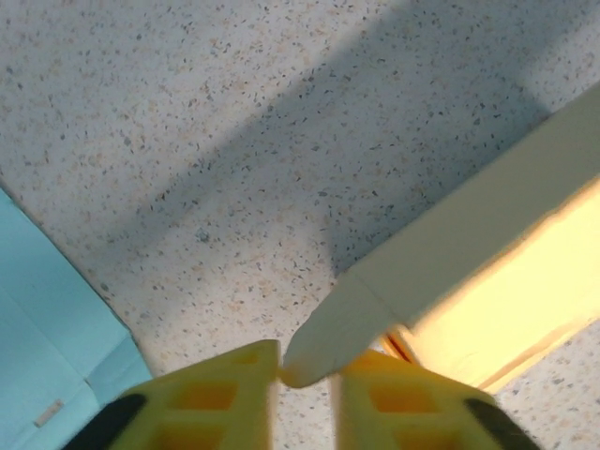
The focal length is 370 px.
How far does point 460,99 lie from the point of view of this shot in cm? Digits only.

20.8

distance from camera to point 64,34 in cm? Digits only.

21.6

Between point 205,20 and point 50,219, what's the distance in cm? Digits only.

14.9

